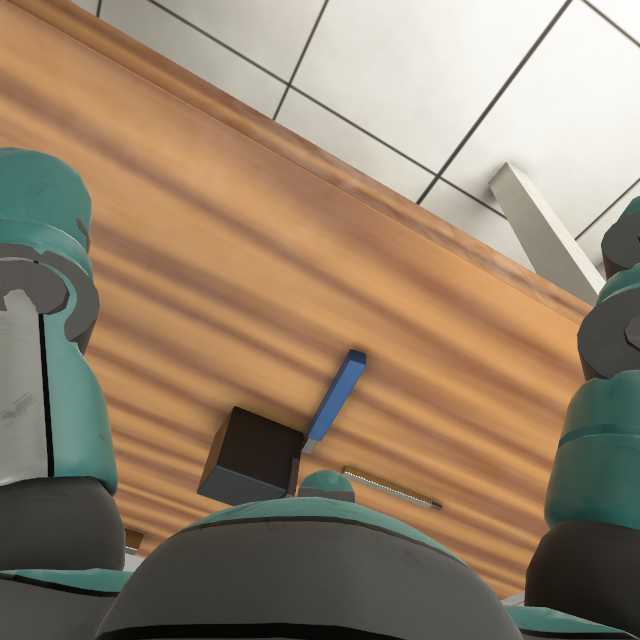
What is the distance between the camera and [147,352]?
408 mm

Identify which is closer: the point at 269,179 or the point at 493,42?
the point at 269,179

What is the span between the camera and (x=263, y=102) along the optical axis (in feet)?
3.371

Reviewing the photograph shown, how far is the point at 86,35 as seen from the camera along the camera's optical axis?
26.1cm

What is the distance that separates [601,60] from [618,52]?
32 mm

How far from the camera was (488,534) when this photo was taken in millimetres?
568

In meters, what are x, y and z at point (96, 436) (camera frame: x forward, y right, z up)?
(0.064, -0.033, -0.017)

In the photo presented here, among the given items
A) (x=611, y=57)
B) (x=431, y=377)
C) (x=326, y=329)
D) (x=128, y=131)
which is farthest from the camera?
(x=611, y=57)

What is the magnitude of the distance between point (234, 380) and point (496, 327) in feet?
0.788

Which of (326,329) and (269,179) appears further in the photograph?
(326,329)

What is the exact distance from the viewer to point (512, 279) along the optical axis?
13.42 inches

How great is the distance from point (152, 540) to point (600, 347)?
74.4 cm

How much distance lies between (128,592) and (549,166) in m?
1.242

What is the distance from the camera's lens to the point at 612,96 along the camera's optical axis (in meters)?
0.960

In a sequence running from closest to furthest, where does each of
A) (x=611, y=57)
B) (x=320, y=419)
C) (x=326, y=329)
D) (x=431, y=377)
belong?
(x=326, y=329) → (x=431, y=377) → (x=320, y=419) → (x=611, y=57)

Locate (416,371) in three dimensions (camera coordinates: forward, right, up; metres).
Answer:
(0.394, 0.087, -0.046)

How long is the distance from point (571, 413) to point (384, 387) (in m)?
0.345

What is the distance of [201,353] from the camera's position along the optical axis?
403mm

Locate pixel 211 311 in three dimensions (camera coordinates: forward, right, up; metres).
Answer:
(0.370, -0.091, 0.007)

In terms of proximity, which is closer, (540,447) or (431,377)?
(431,377)

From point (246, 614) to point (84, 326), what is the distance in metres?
0.059

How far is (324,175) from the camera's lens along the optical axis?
29.6 cm

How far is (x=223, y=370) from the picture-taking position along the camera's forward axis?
1.361ft
